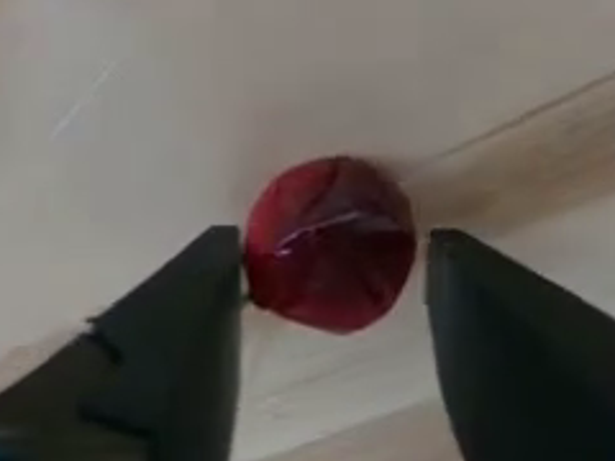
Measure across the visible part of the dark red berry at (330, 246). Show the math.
True span ≈ 2.2 cm
Opposite edges: (330, 157), (330, 331)
Apparent span = 331 − 157 = 174 px
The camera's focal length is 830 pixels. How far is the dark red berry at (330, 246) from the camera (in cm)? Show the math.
Depth = focal length × true span ÷ apparent span = 830 × 2.2 ÷ 174 = 10.5 cm
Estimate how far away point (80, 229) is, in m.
0.116
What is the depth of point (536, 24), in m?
0.095
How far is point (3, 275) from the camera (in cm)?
12.3
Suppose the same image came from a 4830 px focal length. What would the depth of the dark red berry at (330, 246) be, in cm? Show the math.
Depth = focal length × true span ÷ apparent span = 4830 × 2.2 ÷ 174 = 61.1 cm
